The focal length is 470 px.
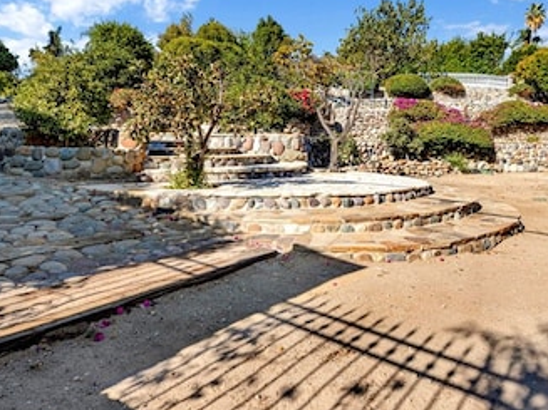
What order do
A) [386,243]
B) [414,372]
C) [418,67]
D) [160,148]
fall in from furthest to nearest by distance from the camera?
[418,67], [160,148], [386,243], [414,372]

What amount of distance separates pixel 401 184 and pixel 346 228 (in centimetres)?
296

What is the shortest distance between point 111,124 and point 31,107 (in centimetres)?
155

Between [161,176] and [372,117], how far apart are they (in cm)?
1141

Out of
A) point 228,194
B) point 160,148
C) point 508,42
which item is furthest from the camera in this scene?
point 508,42

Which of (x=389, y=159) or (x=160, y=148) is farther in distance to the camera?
(x=389, y=159)

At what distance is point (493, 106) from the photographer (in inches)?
823

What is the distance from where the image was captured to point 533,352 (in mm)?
3028

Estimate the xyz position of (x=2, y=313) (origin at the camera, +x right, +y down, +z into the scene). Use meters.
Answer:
(-1.88, 0.75, 3.67)

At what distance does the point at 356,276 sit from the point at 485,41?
125 feet

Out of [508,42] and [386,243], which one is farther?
[508,42]

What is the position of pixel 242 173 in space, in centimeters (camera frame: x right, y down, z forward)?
(-62, -72, 1016)

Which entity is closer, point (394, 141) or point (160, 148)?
point (160, 148)

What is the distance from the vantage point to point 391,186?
8.26m

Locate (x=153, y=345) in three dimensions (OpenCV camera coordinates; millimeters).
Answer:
(-778, 927, 3356)

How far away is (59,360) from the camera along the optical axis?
10.4 ft

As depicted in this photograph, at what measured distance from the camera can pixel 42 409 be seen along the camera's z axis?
2.63 metres

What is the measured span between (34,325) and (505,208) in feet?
24.0

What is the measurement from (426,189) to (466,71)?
3077 cm

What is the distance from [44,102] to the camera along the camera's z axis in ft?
30.6

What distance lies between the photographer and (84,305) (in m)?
3.79

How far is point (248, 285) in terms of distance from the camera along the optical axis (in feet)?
15.0

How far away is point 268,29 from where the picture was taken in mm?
31283
